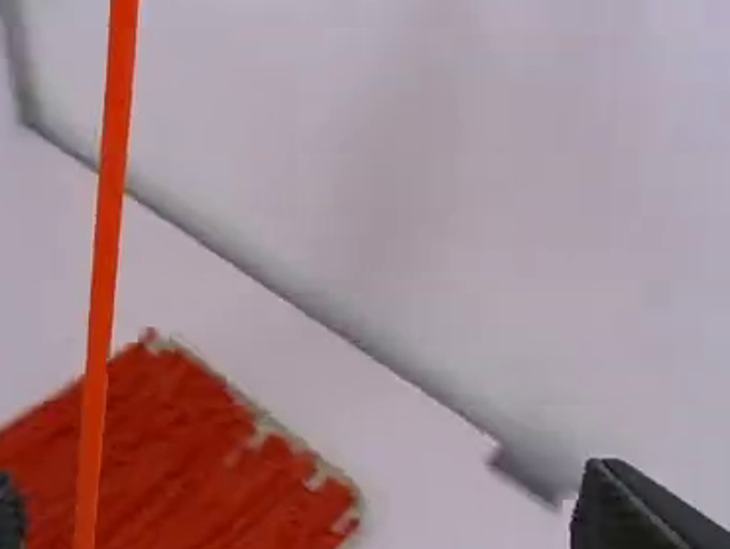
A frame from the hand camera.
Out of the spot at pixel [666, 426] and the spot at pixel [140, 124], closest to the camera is the spot at pixel [666, 426].
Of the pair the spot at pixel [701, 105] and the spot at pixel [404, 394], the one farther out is the spot at pixel [404, 394].
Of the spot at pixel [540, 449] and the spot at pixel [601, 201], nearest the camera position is the spot at pixel [601, 201].
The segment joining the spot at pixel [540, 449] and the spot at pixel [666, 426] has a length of 11.4 centimeters.
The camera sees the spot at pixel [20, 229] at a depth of 79.0 centimeters.
